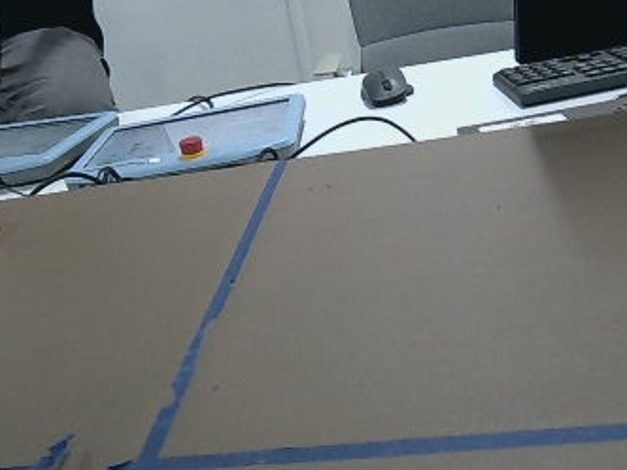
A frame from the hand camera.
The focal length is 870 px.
Is the surface at (112, 357) in excess of 30 inches from the lens? Return JSON.
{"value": false}

Say whether the surface at (610, 284) sits closer to the lens than the surface at (150, 176) does. Return JSON.
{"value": true}

Please compute the straight-line distance between the surface at (112, 357) and the surface at (429, 387). Report lengths in inches. Return JSON.
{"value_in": 7.3}

